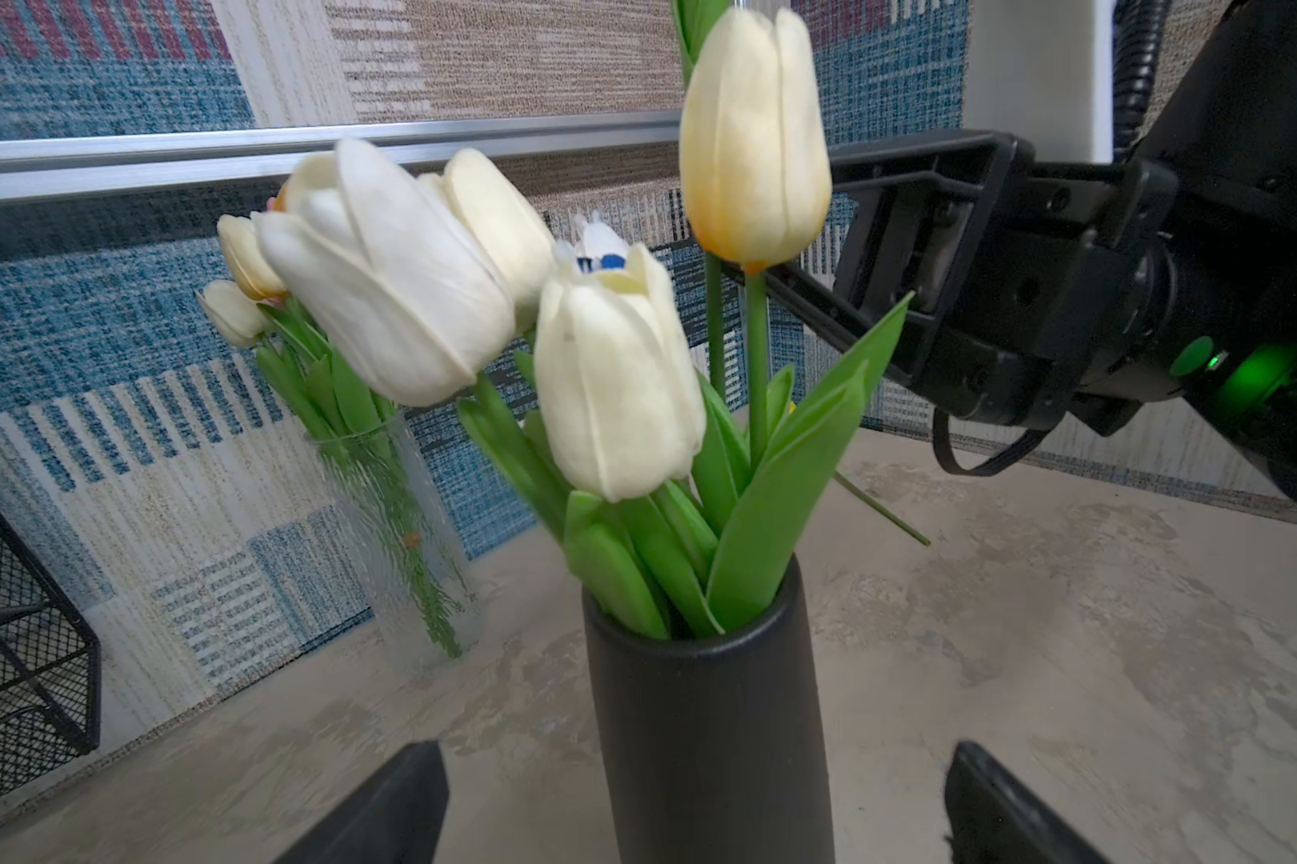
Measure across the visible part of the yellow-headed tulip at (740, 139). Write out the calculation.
Physical span ~ 3.0 cm
Edges: (680, 149), (822, 127)
Apparent span = sqrt((822 - 680)**2 + (149 - 127)**2) = 144 px
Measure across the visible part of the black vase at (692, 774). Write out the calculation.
Physical span ~ 7.4 cm
Edges: (608, 786), (824, 758)
Apparent span = sqrt((824 - 608)**2 + (786 - 758)**2) = 218 px
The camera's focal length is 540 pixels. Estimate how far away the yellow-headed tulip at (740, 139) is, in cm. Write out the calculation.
Distance from the camera = focal length * physical span / apparent span = 540 * 3.0 / 144 = 11.2 cm
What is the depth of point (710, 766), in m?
0.159
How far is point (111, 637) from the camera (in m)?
0.429
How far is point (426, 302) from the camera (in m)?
0.100
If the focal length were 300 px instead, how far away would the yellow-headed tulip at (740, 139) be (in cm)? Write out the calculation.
Distance from the camera = focal length * physical span / apparent span = 300 * 3.0 / 144 = 6.2 cm
